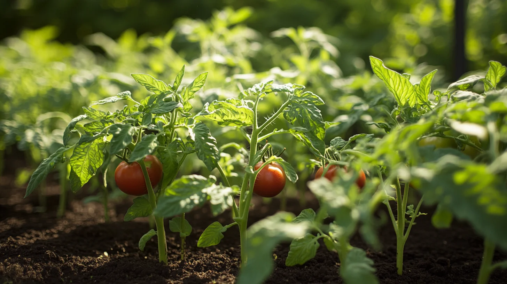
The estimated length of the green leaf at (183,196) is 8.5 cm.
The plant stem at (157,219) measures 1.2 cm across.
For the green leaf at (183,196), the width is 4.1 cm.
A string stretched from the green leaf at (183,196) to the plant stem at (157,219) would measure 15.1 cm.
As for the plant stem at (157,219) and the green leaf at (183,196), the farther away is the plant stem.
